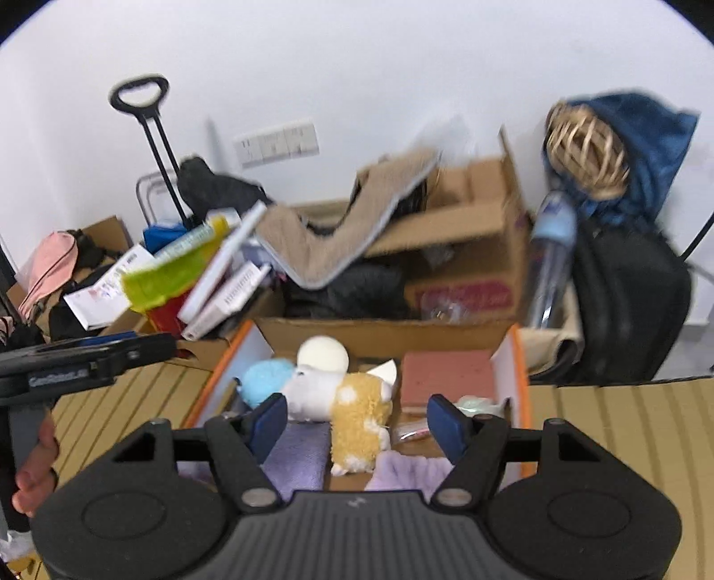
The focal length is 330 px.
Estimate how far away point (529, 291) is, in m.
0.434
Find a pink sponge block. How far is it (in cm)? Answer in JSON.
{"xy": [446, 379], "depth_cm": 34.2}
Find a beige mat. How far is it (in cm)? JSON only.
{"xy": [339, 241], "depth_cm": 47.6}
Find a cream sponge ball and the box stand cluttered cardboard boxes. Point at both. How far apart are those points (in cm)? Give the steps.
Cream sponge ball: at (322, 353), depth ~ 37.4 cm
Box stand cluttered cardboard boxes: at (469, 250), depth ~ 47.0 cm
Gap across the image ~ 25.1 cm
Depth gap = 47.0 - 37.4 = 9.6 cm
Total distance = sqrt(gap across the image**2 + depth gap**2) = sqrt(25.1**2 + 9.6**2) = 26.9 cm
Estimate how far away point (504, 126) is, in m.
0.630
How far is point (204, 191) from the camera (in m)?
0.697
